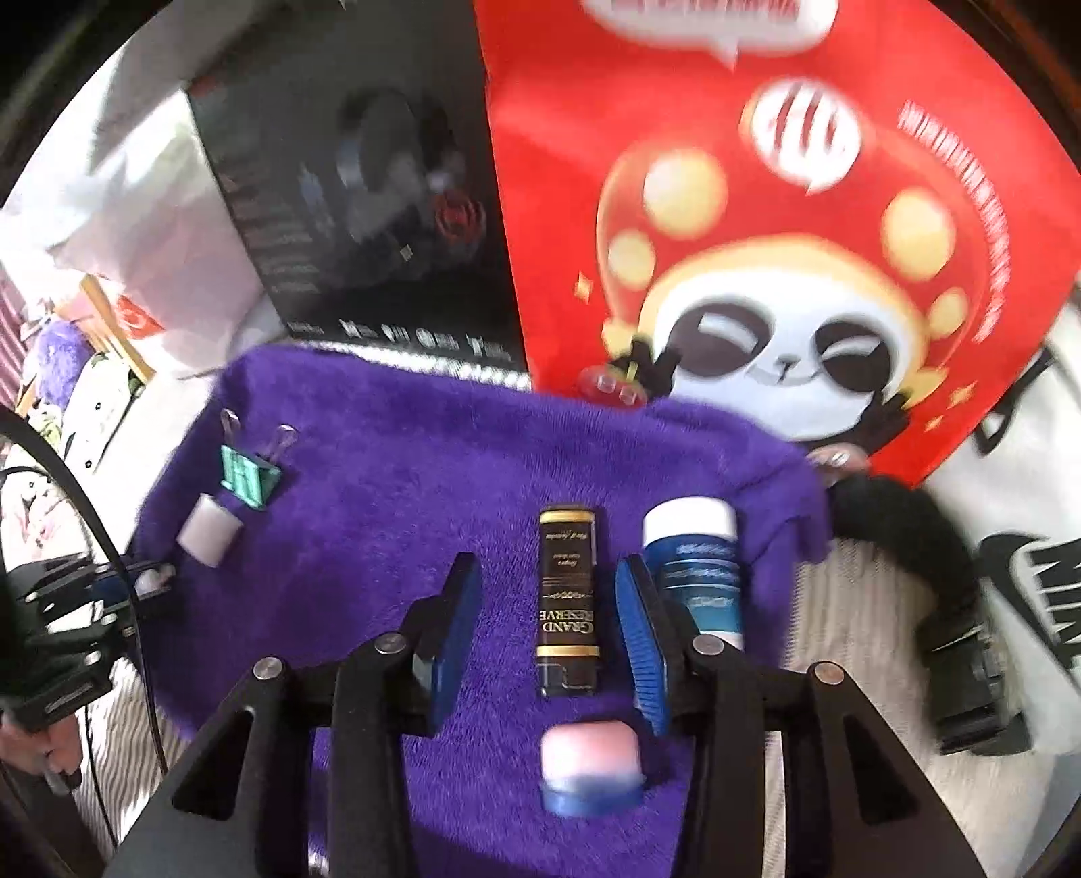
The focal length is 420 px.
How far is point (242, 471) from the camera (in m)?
0.188
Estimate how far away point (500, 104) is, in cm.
9.9
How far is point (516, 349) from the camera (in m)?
0.217
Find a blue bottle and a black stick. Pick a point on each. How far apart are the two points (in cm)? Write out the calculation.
Blue bottle: pixel (696, 575), depth ~ 12.9 cm
Black stick: pixel (566, 602), depth ~ 15.0 cm
Offset in the image plane ~ 4.5 cm
Depth offset = 15.0 - 12.9 = 2.1 cm
Distance = sqrt(offset in the image plane**2 + depth offset**2) = sqrt(4.5**2 + 2.1**2) = 5.0 cm
